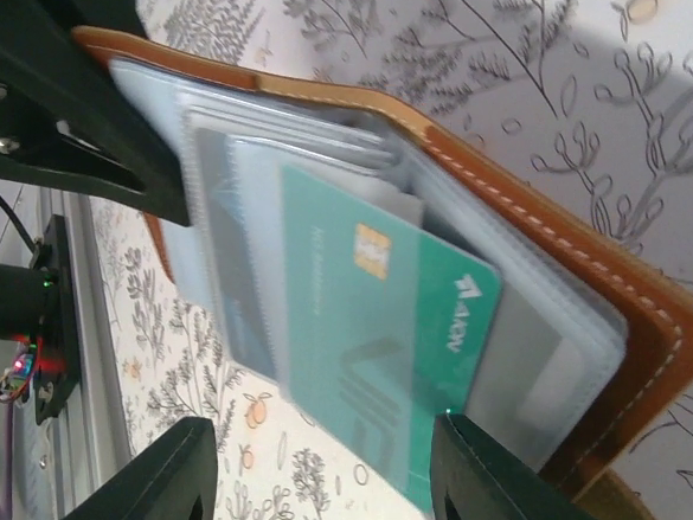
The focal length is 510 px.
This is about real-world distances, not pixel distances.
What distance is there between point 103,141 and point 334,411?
0.097 meters

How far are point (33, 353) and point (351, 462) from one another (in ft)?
1.123

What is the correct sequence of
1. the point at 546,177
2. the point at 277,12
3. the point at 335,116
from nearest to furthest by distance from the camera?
1. the point at 335,116
2. the point at 546,177
3. the point at 277,12

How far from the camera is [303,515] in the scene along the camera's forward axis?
181 mm

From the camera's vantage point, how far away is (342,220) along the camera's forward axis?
0.106 meters

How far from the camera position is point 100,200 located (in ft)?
1.391

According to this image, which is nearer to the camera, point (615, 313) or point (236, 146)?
point (615, 313)

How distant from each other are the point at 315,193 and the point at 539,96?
0.271 ft

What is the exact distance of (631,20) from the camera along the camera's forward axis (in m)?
0.135

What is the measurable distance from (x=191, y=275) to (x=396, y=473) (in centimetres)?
8.9

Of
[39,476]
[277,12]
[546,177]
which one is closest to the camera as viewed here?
[546,177]

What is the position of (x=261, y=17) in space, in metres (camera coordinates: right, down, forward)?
(-0.048, -0.136, 0.282)

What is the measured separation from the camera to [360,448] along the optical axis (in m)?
0.143

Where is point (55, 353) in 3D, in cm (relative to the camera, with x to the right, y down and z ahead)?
(-22.7, 7.3, 38.2)

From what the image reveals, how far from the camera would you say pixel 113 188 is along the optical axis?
14.8cm

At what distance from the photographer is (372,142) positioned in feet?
0.332

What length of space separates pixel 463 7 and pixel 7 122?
15.1cm

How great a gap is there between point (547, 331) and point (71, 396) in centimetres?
38.0

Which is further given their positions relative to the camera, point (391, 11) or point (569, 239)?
point (391, 11)

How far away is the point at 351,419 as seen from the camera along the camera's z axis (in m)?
0.141

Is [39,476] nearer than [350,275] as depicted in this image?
No

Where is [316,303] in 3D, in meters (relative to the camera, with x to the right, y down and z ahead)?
(-0.008, 0.011, 0.127)

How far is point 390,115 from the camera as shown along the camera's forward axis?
10.1cm
